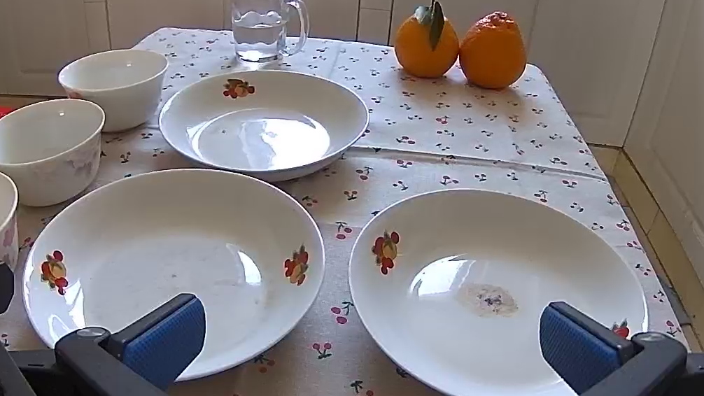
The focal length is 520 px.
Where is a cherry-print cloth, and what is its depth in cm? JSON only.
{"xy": [327, 382], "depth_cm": 26.1}
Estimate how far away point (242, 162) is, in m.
0.425
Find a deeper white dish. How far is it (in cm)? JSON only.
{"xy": [273, 126], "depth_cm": 48.0}
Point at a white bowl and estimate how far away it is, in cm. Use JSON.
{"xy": [129, 94], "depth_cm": 41.8}
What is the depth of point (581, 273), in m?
0.328
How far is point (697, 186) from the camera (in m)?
1.077
